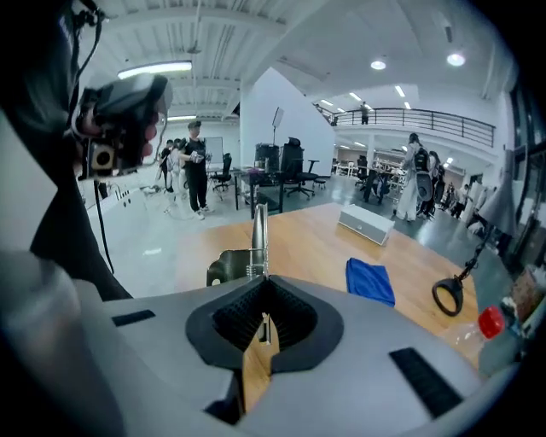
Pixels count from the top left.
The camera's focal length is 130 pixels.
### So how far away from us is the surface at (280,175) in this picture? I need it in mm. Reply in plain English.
From where the picture was taken, the surface at (280,175) is about 1659 millimeters away.

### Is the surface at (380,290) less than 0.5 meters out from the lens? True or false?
true

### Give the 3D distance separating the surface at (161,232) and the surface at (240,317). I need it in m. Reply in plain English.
The vector from the surface at (161,232) to the surface at (240,317) has a length of 2.392 meters.

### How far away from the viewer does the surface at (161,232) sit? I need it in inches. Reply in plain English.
The surface at (161,232) is at a depth of 66.1 inches.

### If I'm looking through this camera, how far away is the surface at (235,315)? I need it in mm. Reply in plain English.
Relative to the camera, the surface at (235,315) sits at a depth of 65 millimeters.

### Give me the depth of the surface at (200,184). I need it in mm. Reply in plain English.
The surface at (200,184) lies at roughly 2112 millimeters from the camera.

